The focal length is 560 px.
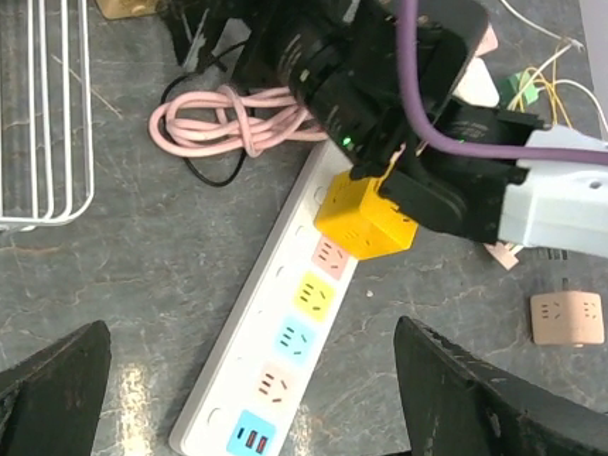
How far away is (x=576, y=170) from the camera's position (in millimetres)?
317

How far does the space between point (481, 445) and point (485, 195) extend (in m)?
0.26

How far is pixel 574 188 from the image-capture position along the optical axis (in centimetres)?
31.3

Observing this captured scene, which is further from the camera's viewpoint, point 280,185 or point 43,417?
point 280,185

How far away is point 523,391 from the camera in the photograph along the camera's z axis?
0.10 m

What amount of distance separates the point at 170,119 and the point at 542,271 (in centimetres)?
49.2

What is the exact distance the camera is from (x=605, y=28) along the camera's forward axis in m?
0.89

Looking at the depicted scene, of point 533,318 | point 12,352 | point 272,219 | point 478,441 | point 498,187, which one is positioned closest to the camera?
point 478,441

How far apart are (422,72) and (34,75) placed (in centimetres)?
27.8

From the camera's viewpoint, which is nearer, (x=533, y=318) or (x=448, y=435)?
(x=448, y=435)

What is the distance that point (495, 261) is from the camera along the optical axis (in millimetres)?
650

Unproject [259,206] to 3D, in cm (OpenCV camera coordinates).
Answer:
(-4.0, -1.8, 48.7)

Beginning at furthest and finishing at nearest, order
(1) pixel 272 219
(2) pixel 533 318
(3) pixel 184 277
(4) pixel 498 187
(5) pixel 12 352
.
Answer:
(2) pixel 533 318 → (1) pixel 272 219 → (3) pixel 184 277 → (5) pixel 12 352 → (4) pixel 498 187

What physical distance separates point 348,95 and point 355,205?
104 mm

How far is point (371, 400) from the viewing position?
0.51 m

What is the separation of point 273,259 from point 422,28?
216 mm

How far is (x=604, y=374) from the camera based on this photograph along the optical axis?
0.72 metres

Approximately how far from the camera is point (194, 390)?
0.40 metres

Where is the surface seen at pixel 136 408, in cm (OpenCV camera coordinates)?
(-12.2, 13.2, 38.8)

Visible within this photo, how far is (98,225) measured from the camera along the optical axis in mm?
403

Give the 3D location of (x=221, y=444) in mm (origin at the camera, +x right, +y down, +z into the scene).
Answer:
(-60, 156, 387)

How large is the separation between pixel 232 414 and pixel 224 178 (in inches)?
7.69

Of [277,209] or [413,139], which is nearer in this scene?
[413,139]
